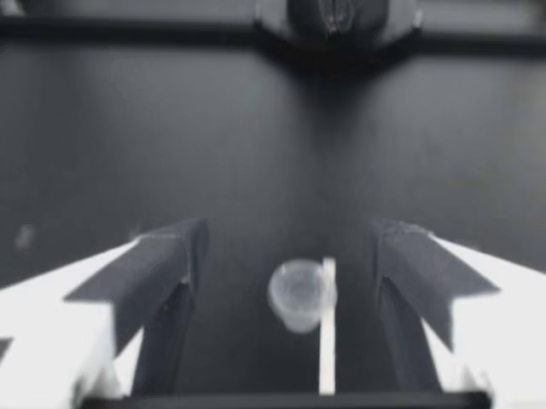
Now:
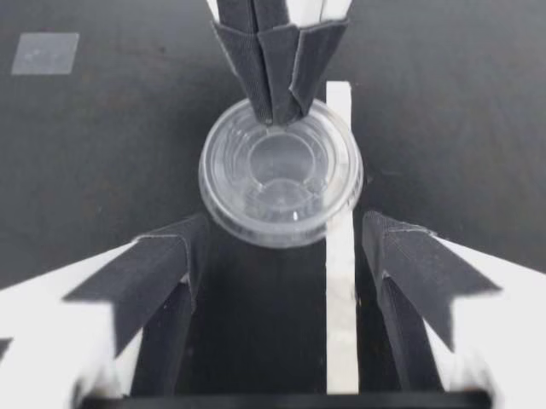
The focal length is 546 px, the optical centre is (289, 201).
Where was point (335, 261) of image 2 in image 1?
[325, 342]
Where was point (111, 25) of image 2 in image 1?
[222, 233]
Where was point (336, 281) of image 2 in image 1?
[325, 350]
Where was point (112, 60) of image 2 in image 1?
[222, 250]
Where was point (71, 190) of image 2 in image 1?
[204, 306]
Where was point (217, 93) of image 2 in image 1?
[272, 266]
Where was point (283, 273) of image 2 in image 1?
[301, 346]
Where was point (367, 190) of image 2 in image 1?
[340, 311]
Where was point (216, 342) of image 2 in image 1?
[270, 374]
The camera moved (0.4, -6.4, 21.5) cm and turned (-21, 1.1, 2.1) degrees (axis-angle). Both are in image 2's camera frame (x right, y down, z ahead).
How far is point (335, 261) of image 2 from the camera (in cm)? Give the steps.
Match in image 1: (325, 342)
Lens distortion: small
Corrected for the turn = (325, 342) rotated by (21, -1.1, -2.1) degrees = (315, 137)
Disparity in y = 137 − 261 = -124 px
Pixels from centre = 137 − 201 = -64 px
Depth = (focal length × move down − pixels from centre × move ahead) ÷ disparity = (546 × (-6.4) − (-64) × 21.5) ÷ (-124) = (-3494.4 − (-1376)) ÷ (-124) = -2118.4 ÷ (-124) = 17.1 cm
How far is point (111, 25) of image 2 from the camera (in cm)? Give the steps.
Match in image 1: (222, 233)
Lens distortion: small
Corrected for the turn = (222, 233) rotated by (21, -1.1, -2.1) degrees = (205, 30)
Disparity in x = 205 − 111 = 94 px
Pixels from centre = 205 − 289 = -84 px
Depth = (focal length × move right − pixels from centre × move ahead) ÷ disparity = (546 × 0.4 − (-84) × 21.5) ÷ 94 = (218.4 − (-1806)) ÷ 94 = 2024.4 ÷ 94 = 21.5 cm
